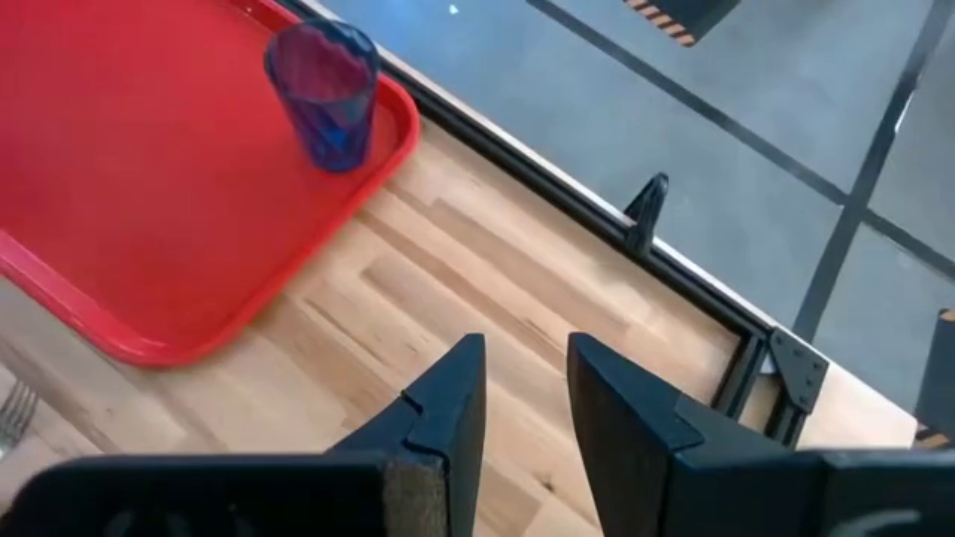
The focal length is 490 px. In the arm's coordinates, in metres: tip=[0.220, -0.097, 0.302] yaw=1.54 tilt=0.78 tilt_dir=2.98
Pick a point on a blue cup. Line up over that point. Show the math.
Blue cup: pixel (323, 60)
Going straight down, the gripper lands at: (453, 446)
Offset right in the picture ≈ -0.129 m
Offset up in the picture ≈ 0.313 m
Picture right, in the arm's axes = (cos(yaw), sin(yaw)) = (cos(1.54), sin(1.54)) = (0.031, 1.000)
Picture up, in the arm's axes = (-sin(yaw), cos(yaw)) = (-1.000, 0.031)
Move = offset right × picture right + offset up × picture up = -0.129 × (0.031, 1.000) + 0.313 × (-1.000, 0.031) = (-0.317, -0.119) m
Goal = tip + move = (0.220, -0.097) + (-0.317, -0.119) = (-0.097, -0.216) m
Length of the move = √((-0.317)² + (-0.119)²) = 0.339 m
Lined up before the move (within 0.02 m)? 0.339 ≥ 0.02, so no
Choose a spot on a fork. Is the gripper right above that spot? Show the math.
Fork: pixel (18, 409)
Going straight down, the gripper lands at: (453, 446)
Offset right in the picture ≈ -0.327 m
Offset up in the picture ≈ 0.022 m
Picture right, in the arm's axes = (cos(yaw), sin(yaw)) = (cos(1.54), sin(1.54)) = (0.031, 1.000)
Picture up, in the arm's axes = (-sin(yaw), cos(yaw)) = (-1.000, 0.031)
Move = offset right × picture right + offset up × picture up = -0.327 × (0.031, 1.000) + 0.022 × (-1.000, 0.031) = (-0.032, -0.326) m
Goal = tip + move = (0.220, -0.097) + (-0.032, -0.326) = (0.188, -0.423) m
Length of the move = √((-0.032)² + (-0.326)²) = 0.328 m
Lined up (within 0.02 m)? 0.328 ≥ 0.02, so no
